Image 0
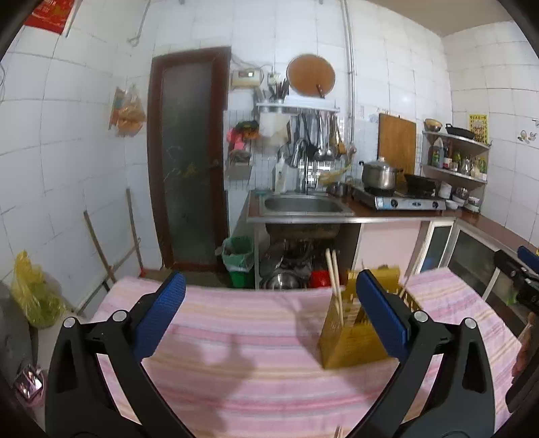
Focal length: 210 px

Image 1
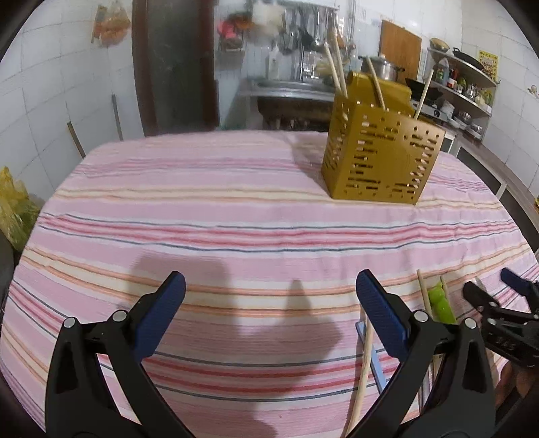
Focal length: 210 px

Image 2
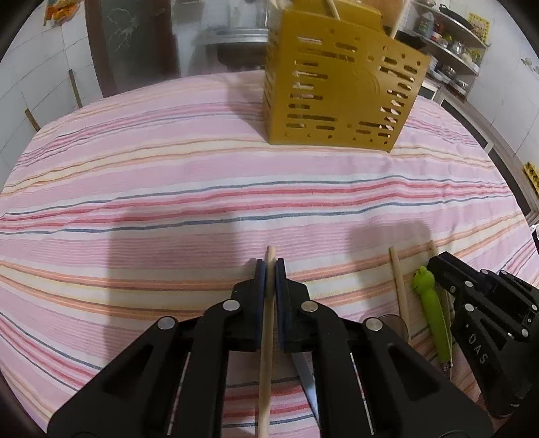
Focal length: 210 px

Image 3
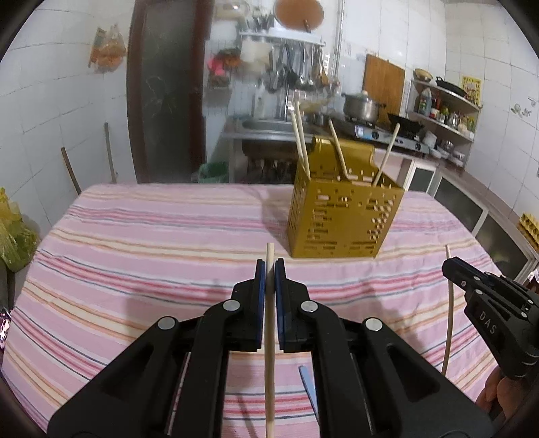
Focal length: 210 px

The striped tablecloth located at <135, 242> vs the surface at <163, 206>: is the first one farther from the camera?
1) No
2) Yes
1)
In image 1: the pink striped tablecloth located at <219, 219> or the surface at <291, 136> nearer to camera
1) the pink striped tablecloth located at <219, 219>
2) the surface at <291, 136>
1)
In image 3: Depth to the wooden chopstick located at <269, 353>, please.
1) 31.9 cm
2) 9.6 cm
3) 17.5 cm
2)
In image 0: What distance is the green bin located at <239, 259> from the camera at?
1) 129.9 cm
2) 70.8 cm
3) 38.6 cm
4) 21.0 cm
1)
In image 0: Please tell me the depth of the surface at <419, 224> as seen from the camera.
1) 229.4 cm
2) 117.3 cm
2)
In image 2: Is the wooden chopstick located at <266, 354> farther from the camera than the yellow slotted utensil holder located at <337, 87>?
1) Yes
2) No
2)
